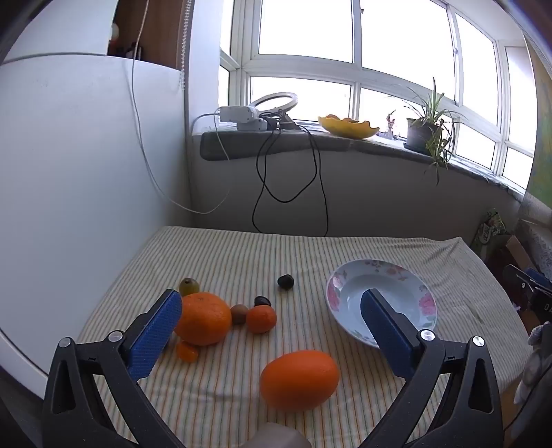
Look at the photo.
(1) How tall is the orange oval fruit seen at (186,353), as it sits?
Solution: It's 0.020 metres tall.
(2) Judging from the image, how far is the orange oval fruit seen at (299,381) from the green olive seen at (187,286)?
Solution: About 0.210 metres.
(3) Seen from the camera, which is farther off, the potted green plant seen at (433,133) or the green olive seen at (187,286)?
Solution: The potted green plant, by depth.
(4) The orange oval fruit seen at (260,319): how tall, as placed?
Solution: It's 0.032 metres tall.
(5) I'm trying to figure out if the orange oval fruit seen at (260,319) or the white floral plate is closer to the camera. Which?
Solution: It's the orange oval fruit.
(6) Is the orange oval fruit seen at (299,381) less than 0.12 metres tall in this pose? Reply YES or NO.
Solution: YES
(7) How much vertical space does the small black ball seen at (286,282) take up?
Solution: It's 0.017 metres tall.
